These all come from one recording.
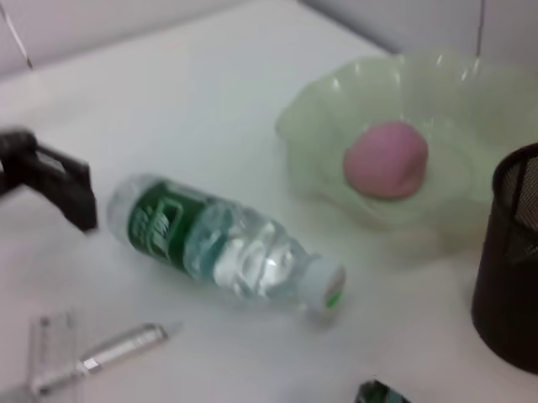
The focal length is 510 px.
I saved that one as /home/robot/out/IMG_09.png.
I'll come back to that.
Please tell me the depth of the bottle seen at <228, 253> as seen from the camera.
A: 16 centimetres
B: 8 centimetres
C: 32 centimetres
C: 32 centimetres
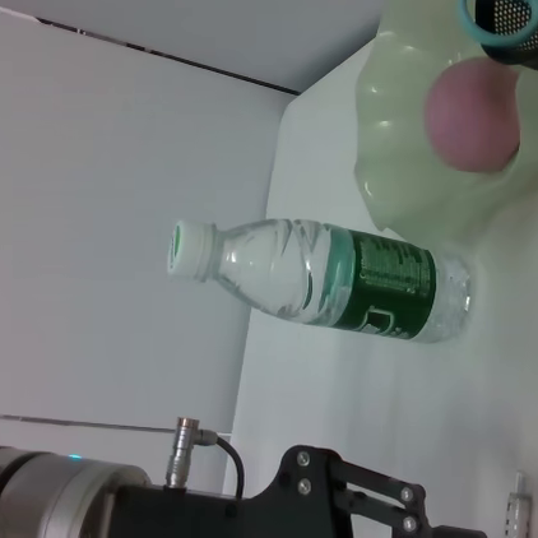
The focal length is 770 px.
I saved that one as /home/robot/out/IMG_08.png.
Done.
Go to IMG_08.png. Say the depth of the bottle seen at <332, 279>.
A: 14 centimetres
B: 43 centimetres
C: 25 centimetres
B: 43 centimetres
